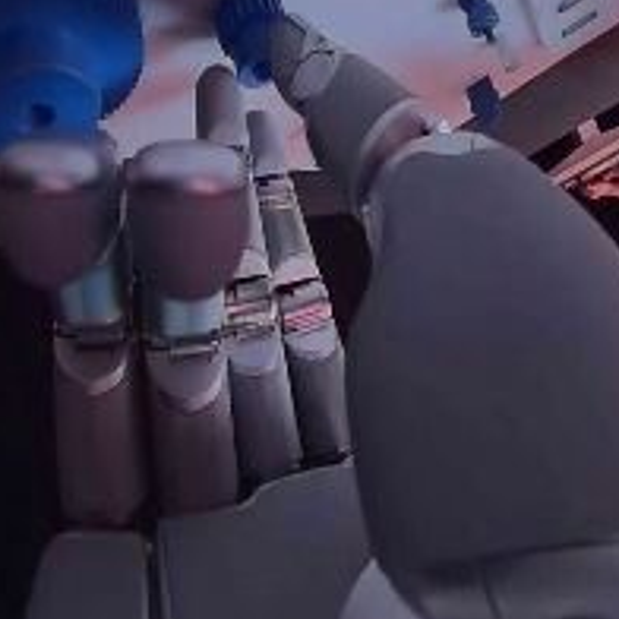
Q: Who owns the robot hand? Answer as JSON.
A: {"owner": null, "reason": "can't tell from the photo"}
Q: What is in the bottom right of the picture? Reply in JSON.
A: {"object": "base of a grey robot thumb"}
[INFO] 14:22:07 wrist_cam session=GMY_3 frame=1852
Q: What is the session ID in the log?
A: It's GMY_3.
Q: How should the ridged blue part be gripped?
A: Grip it gently but firmly around its ridged sides, keeping it level.
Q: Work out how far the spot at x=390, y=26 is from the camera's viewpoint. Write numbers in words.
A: Fifteen centimetres
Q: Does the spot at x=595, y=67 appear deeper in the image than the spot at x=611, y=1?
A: Yep
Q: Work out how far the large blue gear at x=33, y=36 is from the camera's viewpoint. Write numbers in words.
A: Eight centimetres
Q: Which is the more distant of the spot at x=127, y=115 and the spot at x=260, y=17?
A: The spot at x=127, y=115
